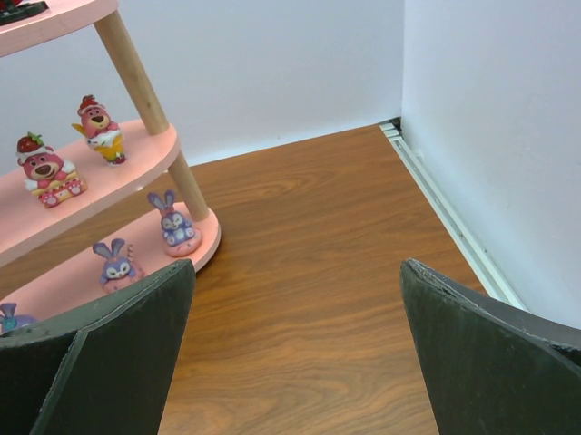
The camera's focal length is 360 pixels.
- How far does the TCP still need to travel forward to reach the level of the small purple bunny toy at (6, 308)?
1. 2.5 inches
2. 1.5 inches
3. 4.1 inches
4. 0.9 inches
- 3
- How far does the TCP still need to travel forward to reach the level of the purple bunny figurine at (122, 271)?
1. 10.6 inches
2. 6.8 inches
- 2
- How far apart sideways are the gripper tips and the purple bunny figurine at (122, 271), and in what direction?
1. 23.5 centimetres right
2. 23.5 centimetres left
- 2
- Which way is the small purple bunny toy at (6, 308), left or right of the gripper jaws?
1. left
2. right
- 1
